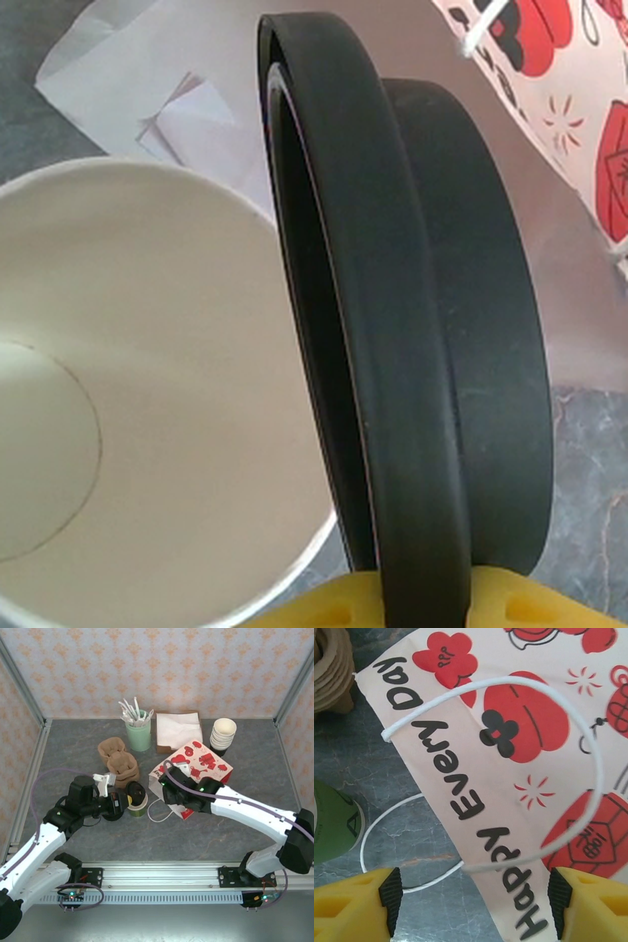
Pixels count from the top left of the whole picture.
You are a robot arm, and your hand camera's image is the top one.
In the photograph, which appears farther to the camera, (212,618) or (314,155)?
(212,618)

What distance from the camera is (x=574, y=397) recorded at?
408 millimetres

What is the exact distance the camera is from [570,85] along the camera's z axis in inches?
10.56

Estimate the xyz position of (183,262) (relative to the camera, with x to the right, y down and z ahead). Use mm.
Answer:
(-29, -12, 188)

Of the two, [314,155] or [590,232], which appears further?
[590,232]

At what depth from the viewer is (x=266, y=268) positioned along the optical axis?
0.577 feet

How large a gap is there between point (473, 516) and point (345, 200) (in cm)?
3.7

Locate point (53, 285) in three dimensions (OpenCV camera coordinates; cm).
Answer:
(-6.5, -0.7, 21.0)

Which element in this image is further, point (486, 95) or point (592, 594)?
point (592, 594)

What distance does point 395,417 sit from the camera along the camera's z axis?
0.228ft

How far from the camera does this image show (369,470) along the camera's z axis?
0.071m

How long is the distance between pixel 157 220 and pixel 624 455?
33.9cm

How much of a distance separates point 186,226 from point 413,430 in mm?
118

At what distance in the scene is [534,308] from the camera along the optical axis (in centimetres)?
8.8

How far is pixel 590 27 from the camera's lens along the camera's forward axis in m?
0.279

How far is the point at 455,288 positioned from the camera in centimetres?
8.3

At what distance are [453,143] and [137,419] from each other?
16.2 centimetres

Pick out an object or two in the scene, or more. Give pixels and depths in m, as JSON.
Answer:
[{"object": "black lid", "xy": [425, 379], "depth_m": 0.069}]
